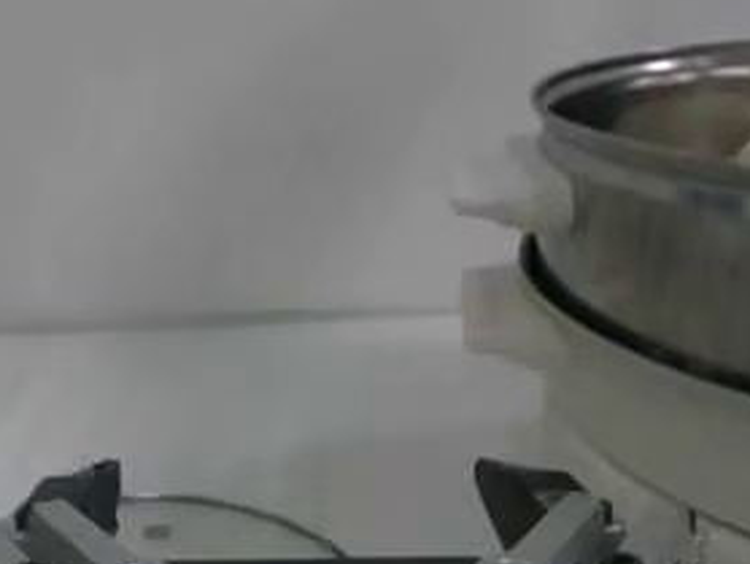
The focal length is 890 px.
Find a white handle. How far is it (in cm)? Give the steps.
Location: (511, 192)
Opposite edges: (454, 184), (567, 184)
Apparent size = 567 - 454 = 113 px
True size ≈ 4.5 cm
Depth = focal length × true size / apparent size = 890 × 4.5 / 113 = 35.4 cm
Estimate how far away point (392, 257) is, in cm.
69.1
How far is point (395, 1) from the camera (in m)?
0.627
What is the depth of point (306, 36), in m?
0.640
